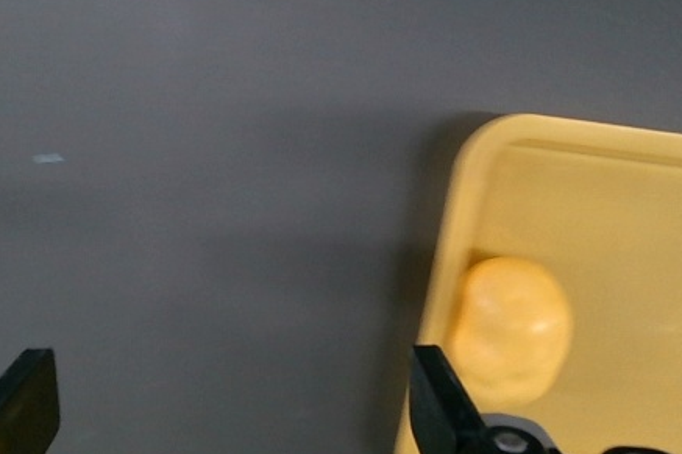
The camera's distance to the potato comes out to 347mm.
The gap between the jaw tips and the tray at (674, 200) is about 332mm.
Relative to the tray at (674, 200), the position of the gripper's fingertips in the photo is lower.
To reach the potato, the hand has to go right.
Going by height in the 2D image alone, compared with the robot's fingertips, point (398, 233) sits higher.
